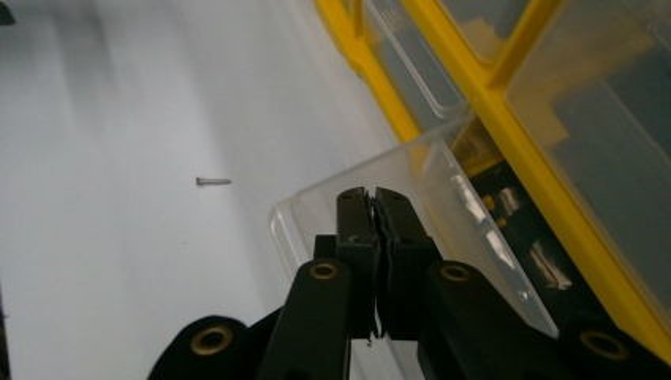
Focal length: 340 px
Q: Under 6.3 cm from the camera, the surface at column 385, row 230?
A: no
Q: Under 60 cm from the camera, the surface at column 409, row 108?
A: yes
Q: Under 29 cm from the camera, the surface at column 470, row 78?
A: yes
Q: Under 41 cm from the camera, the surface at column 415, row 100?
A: yes
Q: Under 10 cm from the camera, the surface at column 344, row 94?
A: no
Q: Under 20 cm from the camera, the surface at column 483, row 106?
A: yes
